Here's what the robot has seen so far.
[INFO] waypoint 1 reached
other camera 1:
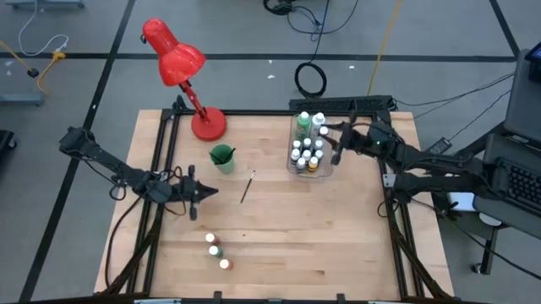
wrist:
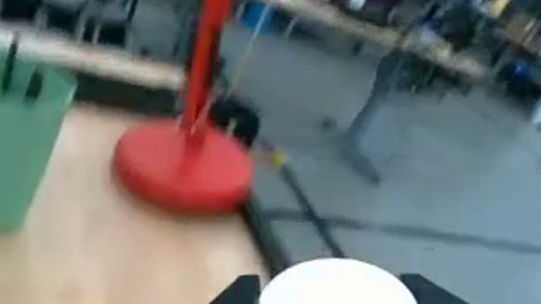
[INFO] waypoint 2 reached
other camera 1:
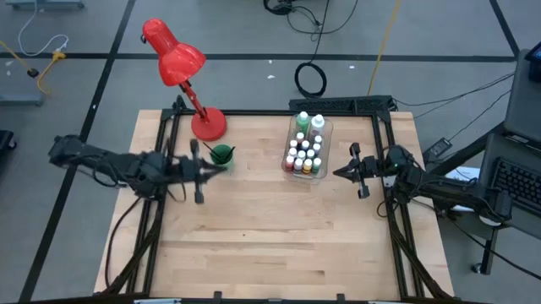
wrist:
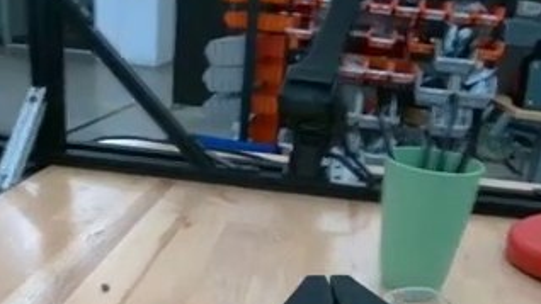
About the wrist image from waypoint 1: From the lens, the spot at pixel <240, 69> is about 12.3 ft away.
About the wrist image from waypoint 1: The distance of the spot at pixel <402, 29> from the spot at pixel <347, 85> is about 5.3 ft.
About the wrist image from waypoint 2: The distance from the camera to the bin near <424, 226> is 1.5 ft.
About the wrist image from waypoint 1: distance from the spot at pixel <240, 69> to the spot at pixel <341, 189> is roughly 4.4 ft
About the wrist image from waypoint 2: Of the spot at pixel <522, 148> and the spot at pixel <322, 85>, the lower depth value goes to the spot at pixel <322, 85>.
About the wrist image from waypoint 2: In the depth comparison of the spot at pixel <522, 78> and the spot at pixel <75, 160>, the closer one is the spot at pixel <75, 160>.
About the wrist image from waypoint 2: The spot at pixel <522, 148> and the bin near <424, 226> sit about 8.5 ft from each other.
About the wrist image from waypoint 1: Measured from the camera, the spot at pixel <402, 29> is 9.0 ft away.
